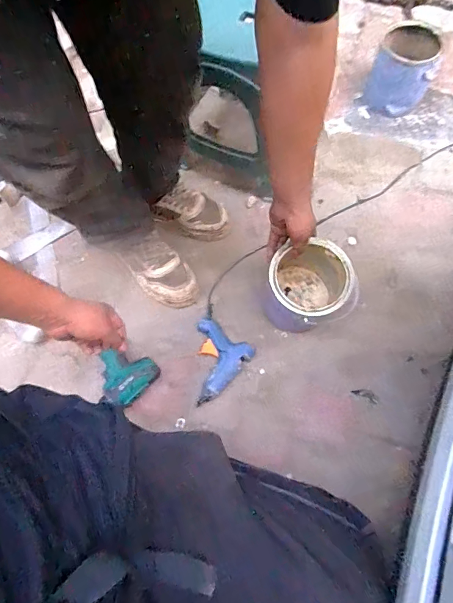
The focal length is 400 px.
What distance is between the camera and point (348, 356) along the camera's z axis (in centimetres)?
85.4

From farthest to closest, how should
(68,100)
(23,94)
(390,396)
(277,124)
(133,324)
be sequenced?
(133,324) → (390,396) → (277,124) → (68,100) → (23,94)

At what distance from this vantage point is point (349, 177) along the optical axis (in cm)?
106.0

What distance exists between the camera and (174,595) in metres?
0.378

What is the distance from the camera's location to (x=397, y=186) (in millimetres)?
1025

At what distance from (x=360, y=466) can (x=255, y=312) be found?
384 millimetres

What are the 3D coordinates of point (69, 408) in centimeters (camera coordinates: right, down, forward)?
(-17.4, 11.9, 43.0)

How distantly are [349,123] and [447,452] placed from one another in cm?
95.2

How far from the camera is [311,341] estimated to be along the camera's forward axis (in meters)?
0.871

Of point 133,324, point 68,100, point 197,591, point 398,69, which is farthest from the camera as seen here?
point 398,69

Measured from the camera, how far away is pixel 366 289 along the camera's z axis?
92.5 cm

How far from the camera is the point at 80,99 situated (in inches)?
21.22

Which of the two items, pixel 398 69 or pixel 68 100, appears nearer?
pixel 68 100

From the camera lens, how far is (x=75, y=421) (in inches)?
16.55

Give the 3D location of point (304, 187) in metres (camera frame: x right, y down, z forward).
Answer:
(0.130, -0.188, 0.675)

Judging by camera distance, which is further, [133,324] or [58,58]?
[133,324]

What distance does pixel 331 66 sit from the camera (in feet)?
1.736

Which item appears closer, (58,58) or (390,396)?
(58,58)

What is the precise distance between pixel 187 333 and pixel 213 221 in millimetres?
279

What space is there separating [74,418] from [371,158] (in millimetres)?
992

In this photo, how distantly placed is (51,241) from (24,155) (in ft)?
1.748

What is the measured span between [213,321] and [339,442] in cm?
36.4

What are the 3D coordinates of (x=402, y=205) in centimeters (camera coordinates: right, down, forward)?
(43.3, -23.3, 100.3)
